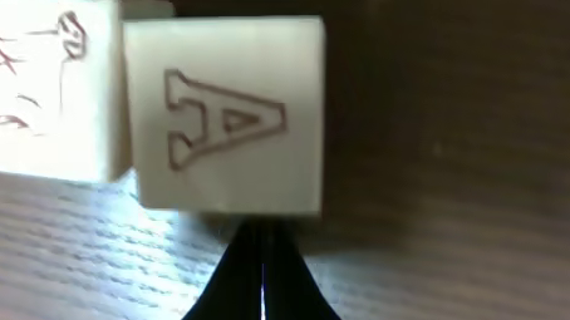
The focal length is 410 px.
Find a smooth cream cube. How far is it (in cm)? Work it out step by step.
Position in the image: (224, 72)
Opposite edges: (224, 19), (224, 212)
Span in the image = 212 - 19 = 193 px
Actual span: about 3.1 cm
Distance from the camera = focal length * actual span / span in the image = 410 * 3.1 / 193 = 6.6 cm
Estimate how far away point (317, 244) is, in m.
0.096
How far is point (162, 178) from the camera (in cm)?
6.7
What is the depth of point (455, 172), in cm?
9.0
